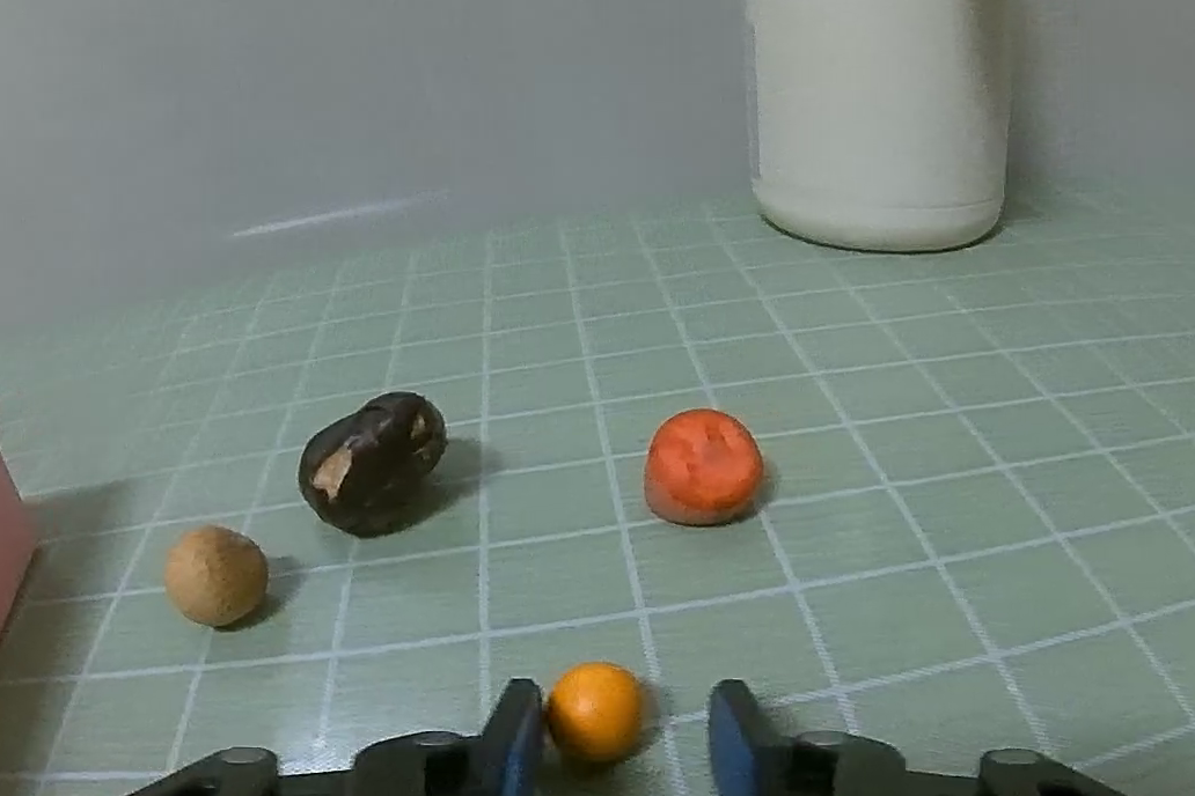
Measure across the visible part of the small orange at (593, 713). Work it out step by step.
True span ~ 2.0 cm
Opposite edges: (586, 761), (602, 661)
Span in pixels = sqrt((602 - 586)**2 + (761 - 661)**2) = 101 px
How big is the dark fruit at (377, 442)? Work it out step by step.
True span ~ 4.0 cm
Opposite edges: (337, 526), (401, 393)
Span in pixels = sqrt((401 - 337)**2 + (526 - 393)**2) = 148 px
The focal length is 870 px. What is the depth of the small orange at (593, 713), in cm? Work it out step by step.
Distance from the camera = focal length * true span / span in pixels = 870 * 2.0 / 101 = 17.2 cm
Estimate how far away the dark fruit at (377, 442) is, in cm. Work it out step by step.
Distance from the camera = focal length * true span / span in pixels = 870 * 4.0 / 148 = 23.5 cm
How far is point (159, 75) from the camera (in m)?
0.403
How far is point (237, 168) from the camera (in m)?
0.442
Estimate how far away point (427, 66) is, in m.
0.424
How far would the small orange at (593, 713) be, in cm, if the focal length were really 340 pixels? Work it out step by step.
Distance from the camera = focal length * true span / span in pixels = 340 * 2.0 / 101 = 6.7 cm
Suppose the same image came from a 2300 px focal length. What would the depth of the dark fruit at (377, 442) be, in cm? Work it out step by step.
Distance from the camera = focal length * true span / span in pixels = 2300 * 4.0 / 148 = 62.2 cm
